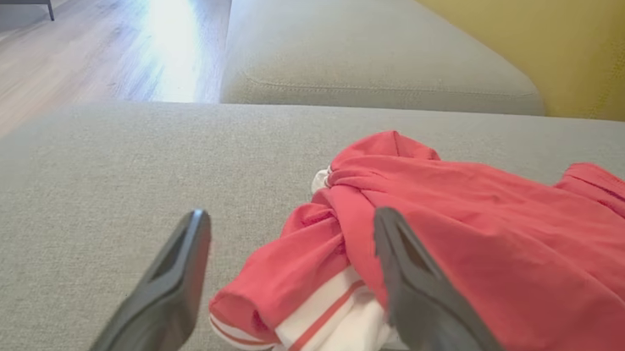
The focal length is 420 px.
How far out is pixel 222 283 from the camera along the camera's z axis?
252 millimetres

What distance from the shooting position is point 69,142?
38.4cm

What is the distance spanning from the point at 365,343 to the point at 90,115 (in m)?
0.400

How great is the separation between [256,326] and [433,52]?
708 millimetres

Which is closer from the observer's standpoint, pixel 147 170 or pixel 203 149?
pixel 147 170

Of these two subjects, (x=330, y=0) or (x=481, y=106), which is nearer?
(x=481, y=106)

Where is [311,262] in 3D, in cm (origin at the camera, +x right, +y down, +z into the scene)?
(-0.1, 4.1, 19.4)

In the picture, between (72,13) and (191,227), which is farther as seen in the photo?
(72,13)

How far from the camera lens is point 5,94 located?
4.184 ft

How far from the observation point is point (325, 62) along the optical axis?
703 mm

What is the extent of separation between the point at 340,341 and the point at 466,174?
0.484 feet

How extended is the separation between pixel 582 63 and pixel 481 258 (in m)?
0.687

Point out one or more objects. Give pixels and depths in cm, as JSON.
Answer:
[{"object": "garment", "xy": [511, 260], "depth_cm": 20.2}]

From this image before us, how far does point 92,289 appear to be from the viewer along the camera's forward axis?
24.0cm

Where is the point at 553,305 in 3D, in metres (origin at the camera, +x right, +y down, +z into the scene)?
(0.118, 0.064, 0.205)

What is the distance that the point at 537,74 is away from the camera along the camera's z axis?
0.823m

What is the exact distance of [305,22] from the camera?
2.853ft

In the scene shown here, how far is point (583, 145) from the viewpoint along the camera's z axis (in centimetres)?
45.7
